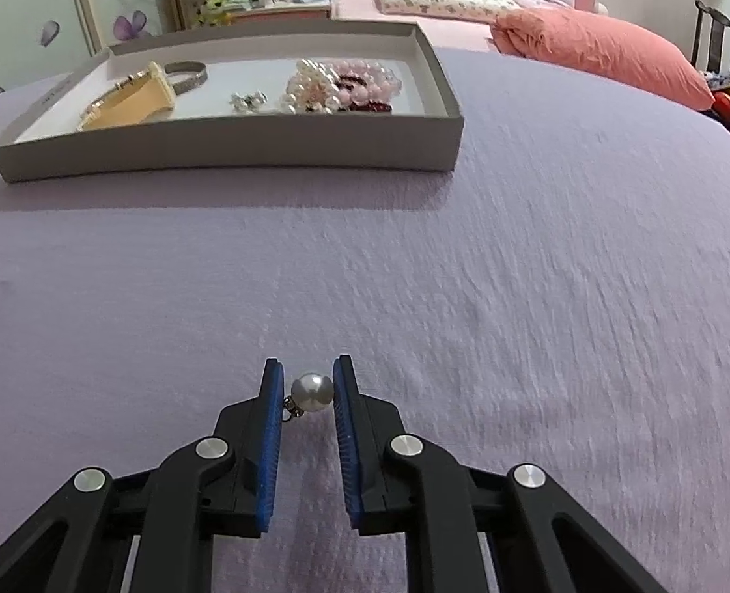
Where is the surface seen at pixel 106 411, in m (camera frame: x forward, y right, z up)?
(0.123, -0.094, -0.045)

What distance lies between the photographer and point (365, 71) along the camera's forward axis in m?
0.284

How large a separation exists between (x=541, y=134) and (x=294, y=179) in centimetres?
18.3

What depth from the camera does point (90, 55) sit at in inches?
42.02

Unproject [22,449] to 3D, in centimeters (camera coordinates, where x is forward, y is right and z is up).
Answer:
(10.6, -13.1, -6.5)

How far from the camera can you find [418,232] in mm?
186

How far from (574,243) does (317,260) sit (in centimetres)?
13.1

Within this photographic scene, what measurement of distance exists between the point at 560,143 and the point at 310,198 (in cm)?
18.7

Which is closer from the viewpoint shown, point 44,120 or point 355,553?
point 355,553

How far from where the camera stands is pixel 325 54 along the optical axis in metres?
0.324

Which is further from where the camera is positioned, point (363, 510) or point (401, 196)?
point (401, 196)

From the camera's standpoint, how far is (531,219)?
196 mm

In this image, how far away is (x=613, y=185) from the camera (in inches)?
8.82

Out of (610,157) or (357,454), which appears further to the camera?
(610,157)

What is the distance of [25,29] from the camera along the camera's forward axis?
690 millimetres

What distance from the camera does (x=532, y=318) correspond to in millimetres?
159

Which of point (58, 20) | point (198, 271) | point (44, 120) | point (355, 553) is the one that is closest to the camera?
point (355, 553)

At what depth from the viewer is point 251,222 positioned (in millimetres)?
185

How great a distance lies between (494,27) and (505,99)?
4.282 feet

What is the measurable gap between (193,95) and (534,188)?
265mm

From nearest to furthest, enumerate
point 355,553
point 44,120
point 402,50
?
point 355,553 → point 44,120 → point 402,50

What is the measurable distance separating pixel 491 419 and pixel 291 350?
77 millimetres

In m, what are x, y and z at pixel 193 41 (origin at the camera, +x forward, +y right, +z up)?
(0.314, -0.164, 0.254)
